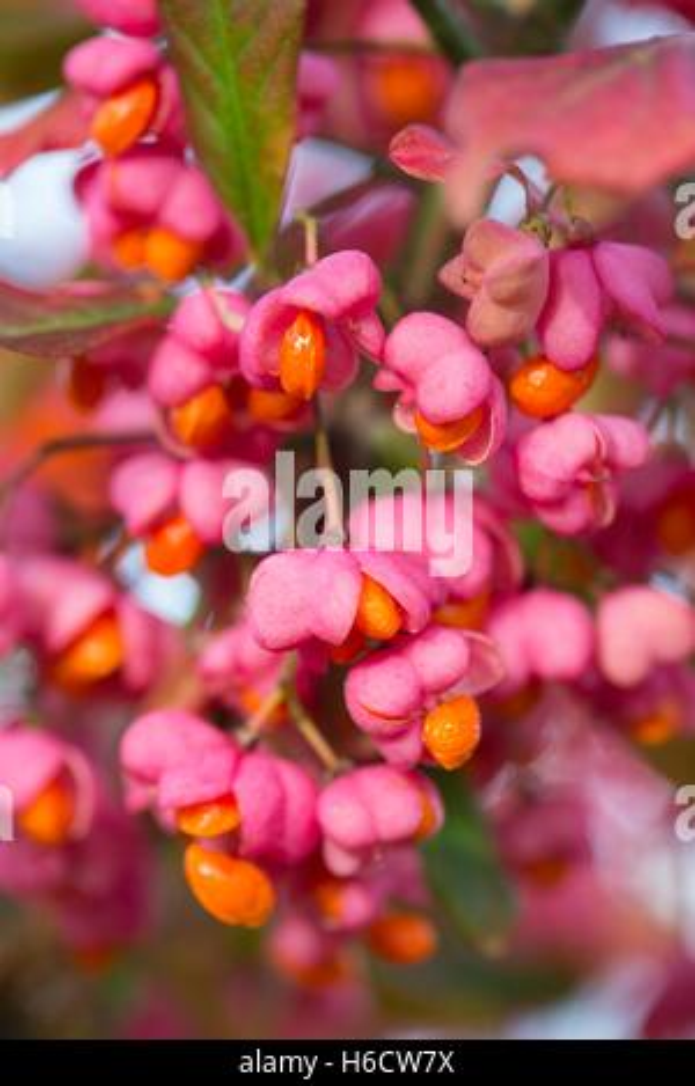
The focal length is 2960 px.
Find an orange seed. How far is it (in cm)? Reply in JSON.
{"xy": [228, 888], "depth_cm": 19.9}
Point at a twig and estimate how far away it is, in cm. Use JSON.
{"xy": [327, 480], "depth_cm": 19.5}
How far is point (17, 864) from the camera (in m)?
0.237
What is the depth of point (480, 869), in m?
0.237
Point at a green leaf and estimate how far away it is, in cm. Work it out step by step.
Position in the image: (469, 869)
Edges: (445, 776), (487, 950)
Size in pixels = sqrt((487 - 445)**2 + (950 - 776)**2) = 179 px
True size ~ 1.4 cm
Distance = focal length * true size / size in pixels = 2960 * 1.4 / 179 = 23.2 cm
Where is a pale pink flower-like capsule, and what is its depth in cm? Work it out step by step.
Position in the image: (218, 788)
Edges: (123, 739), (316, 837)
Size in pixels = sqrt((316 - 123)**2 + (837 - 739)**2) = 216 px
True size ~ 1.4 cm
Distance = focal length * true size / size in pixels = 2960 * 1.4 / 216 = 19.2 cm
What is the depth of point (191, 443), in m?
0.205
